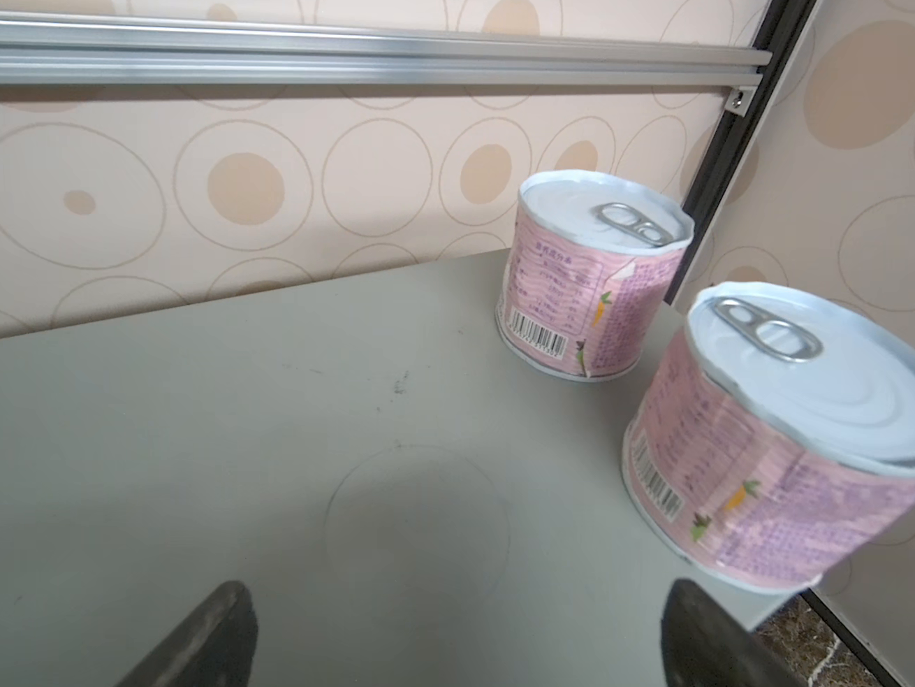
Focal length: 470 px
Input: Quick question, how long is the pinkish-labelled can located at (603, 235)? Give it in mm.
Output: End to end, the pinkish-labelled can located at (603, 235) spans about 93 mm.
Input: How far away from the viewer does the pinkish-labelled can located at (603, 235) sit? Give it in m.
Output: Relative to the camera, the pinkish-labelled can located at (603, 235) sits at a depth of 0.18 m.
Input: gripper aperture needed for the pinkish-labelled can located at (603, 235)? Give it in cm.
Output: A grasp on the pinkish-labelled can located at (603, 235) requires a jaw opening of about 6 cm.
